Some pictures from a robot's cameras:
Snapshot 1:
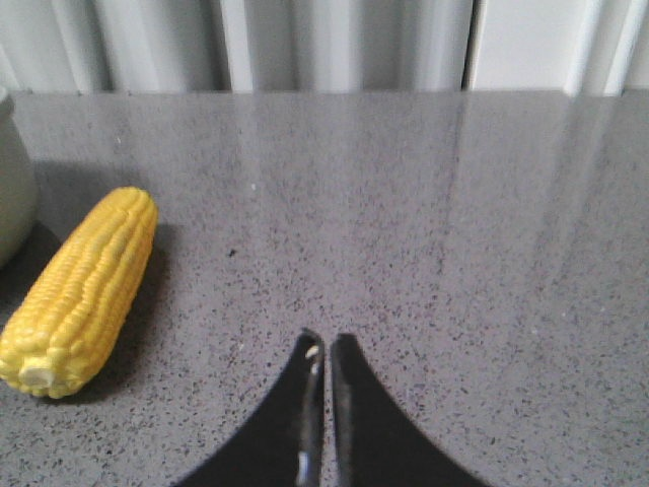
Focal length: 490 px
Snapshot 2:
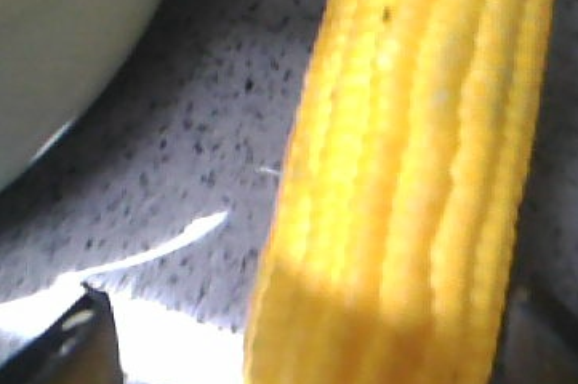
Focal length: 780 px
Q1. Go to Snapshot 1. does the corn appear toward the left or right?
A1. Left

